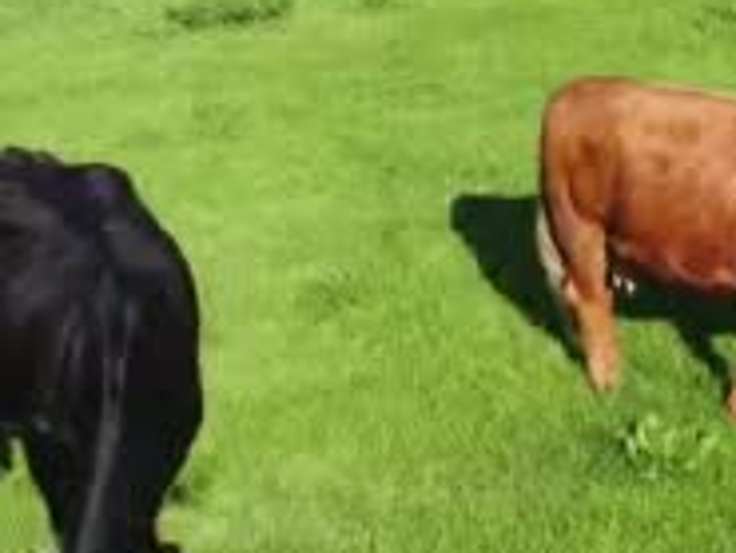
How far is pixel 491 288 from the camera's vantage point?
36.3 feet

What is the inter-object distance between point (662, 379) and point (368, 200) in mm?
4073

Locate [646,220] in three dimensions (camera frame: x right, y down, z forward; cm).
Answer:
(166, -33, 910)

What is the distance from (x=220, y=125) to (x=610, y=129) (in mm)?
6367

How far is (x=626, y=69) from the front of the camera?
15.4 meters

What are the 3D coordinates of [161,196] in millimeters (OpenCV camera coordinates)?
(-1758, -670, 13306)

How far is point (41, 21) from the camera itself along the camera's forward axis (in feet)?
62.6

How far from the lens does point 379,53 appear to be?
1677 cm

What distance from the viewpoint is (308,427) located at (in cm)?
955

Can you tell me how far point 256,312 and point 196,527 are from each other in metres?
2.80

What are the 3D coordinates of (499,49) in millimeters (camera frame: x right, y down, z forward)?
(1399, -2383, 16330)

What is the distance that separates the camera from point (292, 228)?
495 inches

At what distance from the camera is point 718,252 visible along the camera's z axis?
887cm

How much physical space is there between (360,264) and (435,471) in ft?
10.2

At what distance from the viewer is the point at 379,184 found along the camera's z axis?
13.2 meters

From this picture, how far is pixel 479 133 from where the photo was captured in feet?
46.2

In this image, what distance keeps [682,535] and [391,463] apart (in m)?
1.89
